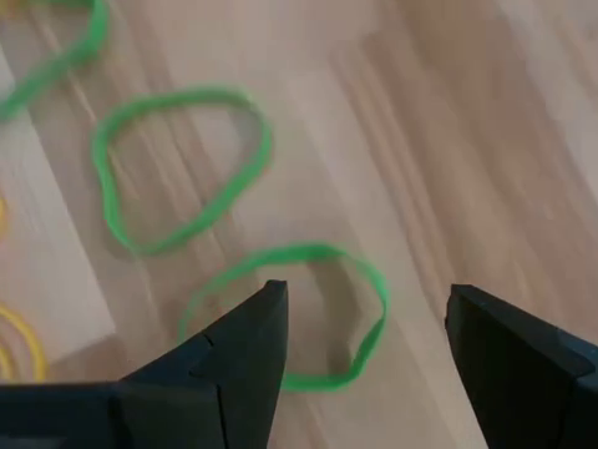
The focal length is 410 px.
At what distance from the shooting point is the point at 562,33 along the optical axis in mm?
126

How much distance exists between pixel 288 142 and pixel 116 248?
6.8 cm

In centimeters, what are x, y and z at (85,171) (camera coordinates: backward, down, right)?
(-14.5, -1.8, -7.3)

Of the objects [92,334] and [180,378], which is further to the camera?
[92,334]

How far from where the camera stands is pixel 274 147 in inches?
5.37

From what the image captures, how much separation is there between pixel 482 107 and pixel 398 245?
53 millimetres

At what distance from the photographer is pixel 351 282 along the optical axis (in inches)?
5.16

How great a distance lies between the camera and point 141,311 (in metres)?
0.140

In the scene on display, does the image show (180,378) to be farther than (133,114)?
No

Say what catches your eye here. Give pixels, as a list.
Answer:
- green band (303, 313)

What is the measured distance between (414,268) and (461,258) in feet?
0.051

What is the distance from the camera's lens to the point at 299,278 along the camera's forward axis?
133mm

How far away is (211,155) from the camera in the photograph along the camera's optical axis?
139 millimetres

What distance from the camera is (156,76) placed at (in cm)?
14.3

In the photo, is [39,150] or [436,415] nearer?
[436,415]

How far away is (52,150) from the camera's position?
0.481ft

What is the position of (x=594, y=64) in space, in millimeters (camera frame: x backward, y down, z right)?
(-124, -53, 97)

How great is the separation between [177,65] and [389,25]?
7.3cm
